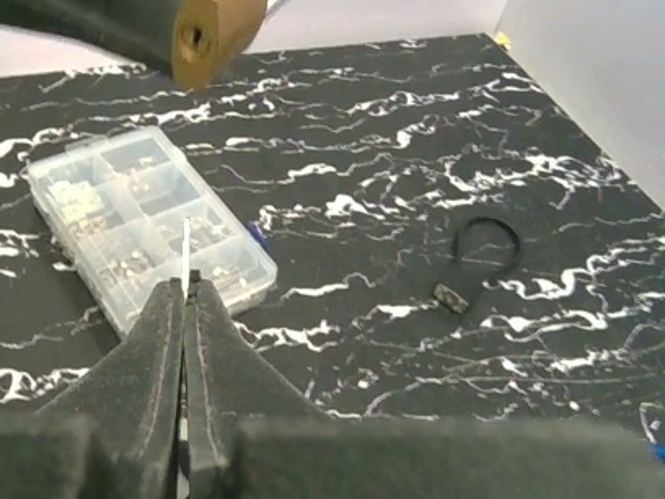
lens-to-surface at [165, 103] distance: 0.742 meters
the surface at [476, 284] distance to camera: 0.680 meters
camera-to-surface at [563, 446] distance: 0.036 meters
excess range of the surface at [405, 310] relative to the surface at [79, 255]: 0.100 meters
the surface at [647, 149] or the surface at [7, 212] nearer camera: The surface at [7, 212]
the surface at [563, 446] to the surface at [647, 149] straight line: 0.892 meters
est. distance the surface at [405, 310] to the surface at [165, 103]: 0.334 meters
